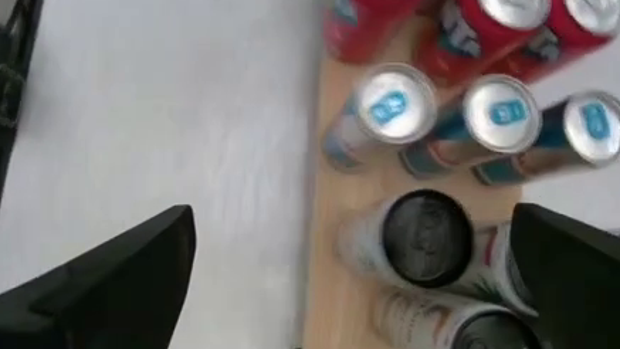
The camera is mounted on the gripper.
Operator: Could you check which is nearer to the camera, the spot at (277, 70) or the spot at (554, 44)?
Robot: The spot at (554, 44)
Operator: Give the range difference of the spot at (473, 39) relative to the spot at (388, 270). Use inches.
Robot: 3.2 inches
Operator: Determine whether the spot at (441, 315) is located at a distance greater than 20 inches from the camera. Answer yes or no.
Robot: No
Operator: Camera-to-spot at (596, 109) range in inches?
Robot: 11.5 inches
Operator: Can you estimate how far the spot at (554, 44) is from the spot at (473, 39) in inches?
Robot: 2.4 inches
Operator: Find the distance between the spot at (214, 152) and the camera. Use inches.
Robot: 17.1 inches
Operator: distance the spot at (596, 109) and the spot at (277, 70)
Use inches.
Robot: 10.9 inches
